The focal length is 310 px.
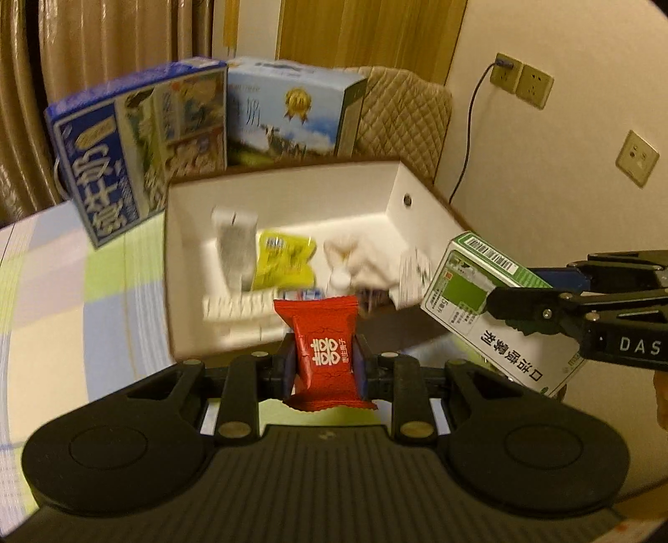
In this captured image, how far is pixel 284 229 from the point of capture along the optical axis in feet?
1.568

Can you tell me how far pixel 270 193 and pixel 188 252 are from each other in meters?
0.146

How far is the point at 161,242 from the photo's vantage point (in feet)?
1.413

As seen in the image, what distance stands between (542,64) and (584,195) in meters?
0.321

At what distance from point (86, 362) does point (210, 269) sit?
215mm

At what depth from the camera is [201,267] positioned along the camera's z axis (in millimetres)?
407

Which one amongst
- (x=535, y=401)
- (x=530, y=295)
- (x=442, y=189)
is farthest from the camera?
(x=442, y=189)

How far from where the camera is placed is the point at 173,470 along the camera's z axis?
44 millimetres

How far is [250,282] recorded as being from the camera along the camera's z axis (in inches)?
13.57

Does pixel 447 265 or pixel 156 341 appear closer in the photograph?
pixel 447 265

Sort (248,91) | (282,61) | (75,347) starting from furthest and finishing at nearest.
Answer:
1. (282,61)
2. (248,91)
3. (75,347)

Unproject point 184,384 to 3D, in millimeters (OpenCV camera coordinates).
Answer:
(-40, 34, 78)

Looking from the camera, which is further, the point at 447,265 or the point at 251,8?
the point at 251,8

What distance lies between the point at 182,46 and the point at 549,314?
139.4 cm

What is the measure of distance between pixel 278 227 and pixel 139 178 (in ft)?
0.772

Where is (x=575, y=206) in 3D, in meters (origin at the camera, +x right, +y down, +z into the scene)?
(0.577, -0.137, 0.543)

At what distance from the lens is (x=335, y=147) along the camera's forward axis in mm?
482

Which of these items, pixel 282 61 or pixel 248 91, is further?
pixel 282 61

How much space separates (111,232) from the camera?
0.406 meters

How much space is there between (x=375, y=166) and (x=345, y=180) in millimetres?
51

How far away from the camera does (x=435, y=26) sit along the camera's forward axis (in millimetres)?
592

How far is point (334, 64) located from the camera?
22.83 inches

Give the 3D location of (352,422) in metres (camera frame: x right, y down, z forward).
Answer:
(0.026, 0.160, 0.289)
